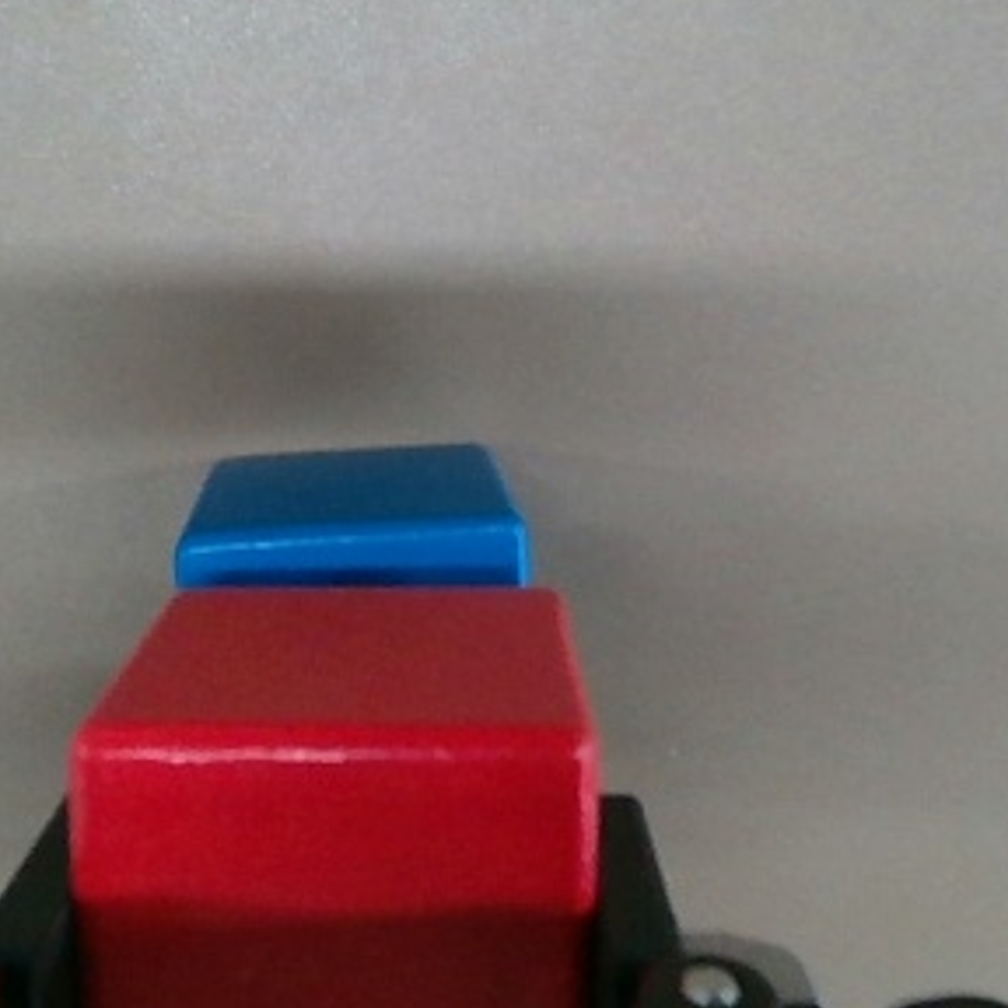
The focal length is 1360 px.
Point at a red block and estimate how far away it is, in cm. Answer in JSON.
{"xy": [337, 880], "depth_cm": 13.4}
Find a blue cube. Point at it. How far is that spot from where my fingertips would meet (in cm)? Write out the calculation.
Where the fingertips would meet: pixel (360, 866), depth ≈ 16.4 cm
Blue cube: pixel (358, 523), depth ≈ 19.4 cm
Ahead = object depth − fingertip depth = 19.4 − 16.4 = 3.0 cm
Right of the fingertips ≈ -0.2 cm
Down from the fingertips ≈ -3.8 cm
Distance = √(ahead² + right² + down²) = √(3.0² + (-0.2)² + (-3.8)²) = 4.8 cm
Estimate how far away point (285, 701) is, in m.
0.143
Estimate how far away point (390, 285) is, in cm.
23.1
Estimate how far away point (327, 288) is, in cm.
23.0
